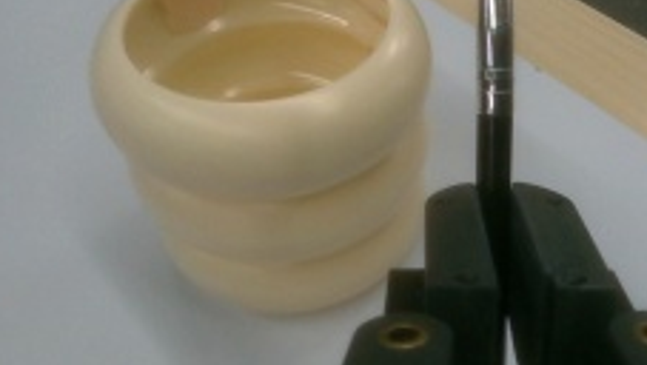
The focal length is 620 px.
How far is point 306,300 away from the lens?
222 mm

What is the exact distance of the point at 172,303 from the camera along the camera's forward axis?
24.6 centimetres

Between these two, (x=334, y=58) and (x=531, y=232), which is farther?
(x=334, y=58)

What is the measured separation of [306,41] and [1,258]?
14.7 centimetres

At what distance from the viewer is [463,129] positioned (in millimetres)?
296

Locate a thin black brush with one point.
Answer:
(491, 52)

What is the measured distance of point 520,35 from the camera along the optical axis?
0.37 metres

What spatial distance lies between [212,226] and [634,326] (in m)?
0.14

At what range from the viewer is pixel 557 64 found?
0.35 metres

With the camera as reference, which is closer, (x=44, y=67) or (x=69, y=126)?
(x=69, y=126)

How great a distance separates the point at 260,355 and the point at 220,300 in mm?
28

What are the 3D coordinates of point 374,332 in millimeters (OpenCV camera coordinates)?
(6, 17, 71)

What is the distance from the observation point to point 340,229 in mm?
197

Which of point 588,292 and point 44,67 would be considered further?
point 44,67

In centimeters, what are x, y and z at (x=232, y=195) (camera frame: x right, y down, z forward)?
(-2.4, 0.4, 17.9)

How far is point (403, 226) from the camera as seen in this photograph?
8.83 inches

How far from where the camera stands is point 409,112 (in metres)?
0.18

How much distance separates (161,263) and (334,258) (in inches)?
3.25
